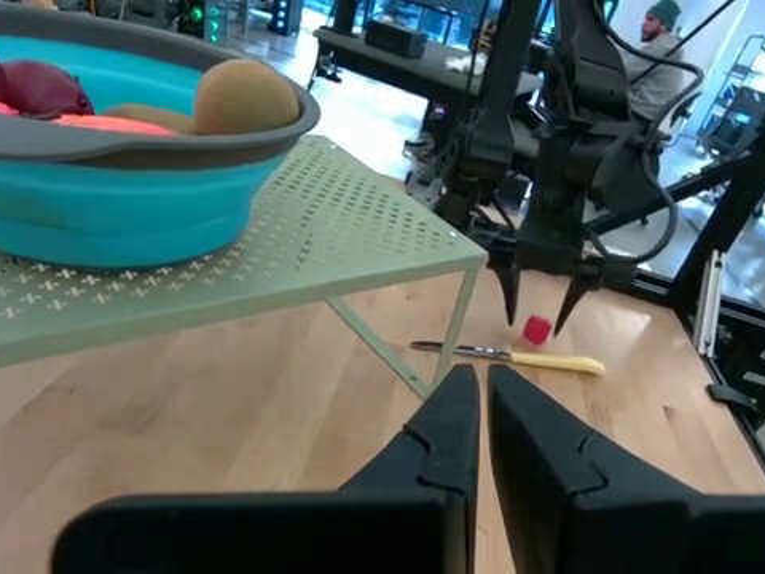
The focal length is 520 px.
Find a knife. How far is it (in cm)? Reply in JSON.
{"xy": [588, 365], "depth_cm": 55.2}
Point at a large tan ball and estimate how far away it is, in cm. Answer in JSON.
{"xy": [247, 102], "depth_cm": 25.5}
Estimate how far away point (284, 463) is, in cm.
35.9
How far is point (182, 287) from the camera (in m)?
0.246
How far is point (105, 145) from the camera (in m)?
0.168
